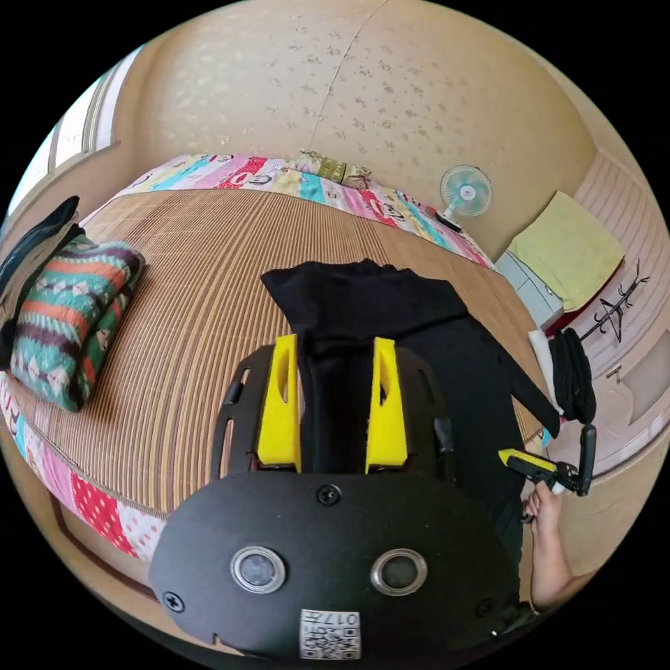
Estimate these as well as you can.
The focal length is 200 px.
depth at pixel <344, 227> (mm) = 526
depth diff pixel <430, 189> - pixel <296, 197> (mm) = 485
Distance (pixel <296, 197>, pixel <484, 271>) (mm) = 885
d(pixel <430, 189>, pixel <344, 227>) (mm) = 1097
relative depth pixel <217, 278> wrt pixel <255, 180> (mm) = -304
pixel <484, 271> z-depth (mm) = 762
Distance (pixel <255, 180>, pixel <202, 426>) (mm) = 862
